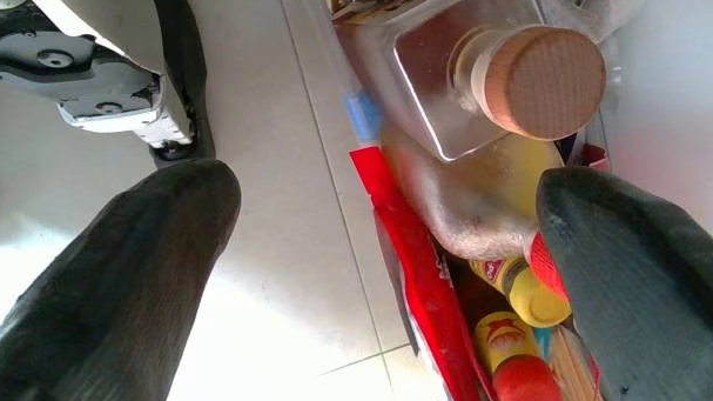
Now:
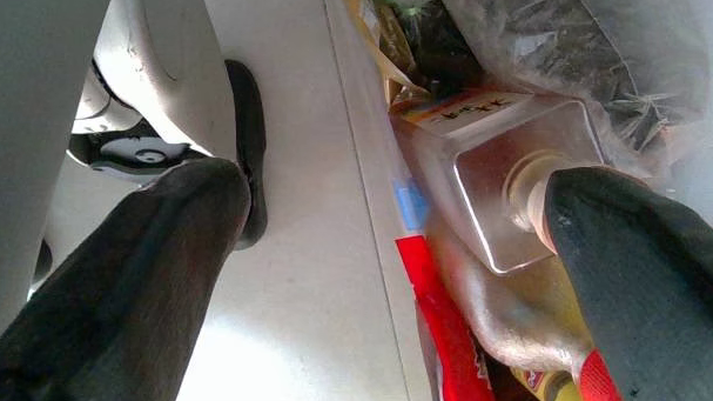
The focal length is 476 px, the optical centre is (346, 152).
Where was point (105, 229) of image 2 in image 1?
on the gripper
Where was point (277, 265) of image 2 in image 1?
hidden
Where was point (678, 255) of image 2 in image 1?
on the gripper
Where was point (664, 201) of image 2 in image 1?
on the gripper
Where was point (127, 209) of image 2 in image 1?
on the gripper
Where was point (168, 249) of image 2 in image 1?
on the gripper
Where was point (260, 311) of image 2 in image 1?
hidden
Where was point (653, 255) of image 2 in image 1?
on the gripper
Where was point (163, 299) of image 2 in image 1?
on the gripper
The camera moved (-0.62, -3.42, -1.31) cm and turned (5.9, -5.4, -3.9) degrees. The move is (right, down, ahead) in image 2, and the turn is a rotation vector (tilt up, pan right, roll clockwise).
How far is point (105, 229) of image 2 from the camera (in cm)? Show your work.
In image 1: it moves with the camera, so can't triangulate
Depth by eye ≈ 6.8 cm
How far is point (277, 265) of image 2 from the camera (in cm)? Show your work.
In image 1: hidden, so can't triangulate
Depth by eye ≈ 58.3 cm
